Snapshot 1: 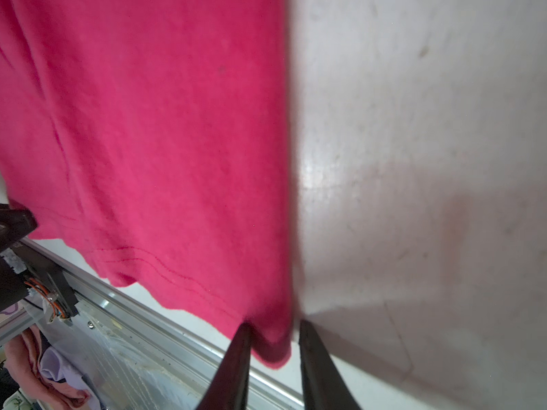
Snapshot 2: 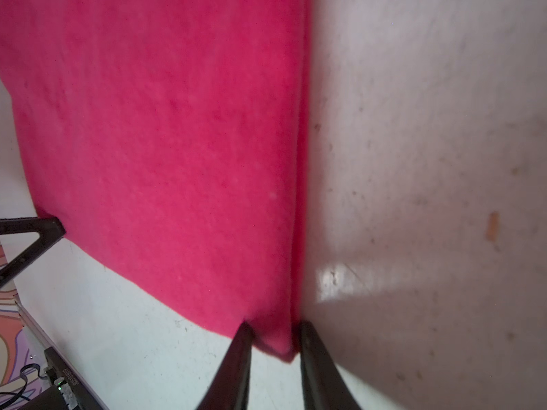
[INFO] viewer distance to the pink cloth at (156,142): 94 millimetres
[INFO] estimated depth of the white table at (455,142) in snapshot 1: 47 millimetres
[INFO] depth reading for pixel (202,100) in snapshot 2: 75 millimetres
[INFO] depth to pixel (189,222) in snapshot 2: 98 millimetres
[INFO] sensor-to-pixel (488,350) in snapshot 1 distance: 62 millimetres
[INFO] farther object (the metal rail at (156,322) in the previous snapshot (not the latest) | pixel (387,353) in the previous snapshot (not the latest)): the metal rail at (156,322) in the previous snapshot (not the latest)
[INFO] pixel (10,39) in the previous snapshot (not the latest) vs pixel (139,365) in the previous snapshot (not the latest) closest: pixel (10,39) in the previous snapshot (not the latest)
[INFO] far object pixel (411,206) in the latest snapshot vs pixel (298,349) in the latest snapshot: pixel (298,349) in the latest snapshot
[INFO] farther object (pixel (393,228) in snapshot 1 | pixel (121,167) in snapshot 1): pixel (121,167) in snapshot 1
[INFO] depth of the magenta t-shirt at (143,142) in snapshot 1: 78 millimetres
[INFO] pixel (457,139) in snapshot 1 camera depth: 47 millimetres
